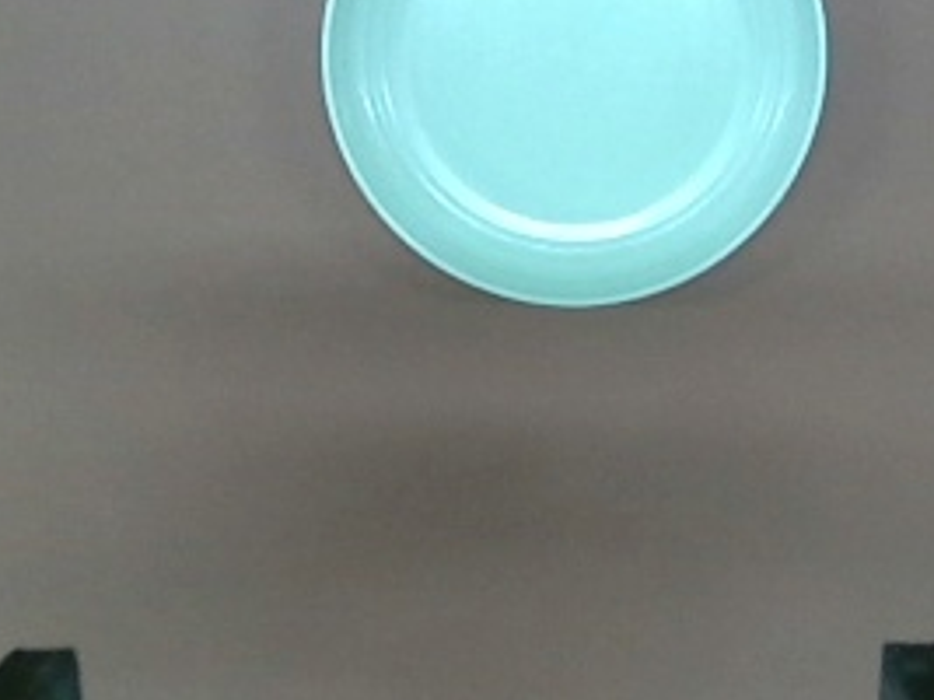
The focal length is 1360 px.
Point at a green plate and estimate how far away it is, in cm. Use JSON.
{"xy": [571, 5], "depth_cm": 54.9}
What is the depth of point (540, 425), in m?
0.579
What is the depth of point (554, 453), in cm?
58.1
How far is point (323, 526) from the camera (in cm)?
58.4
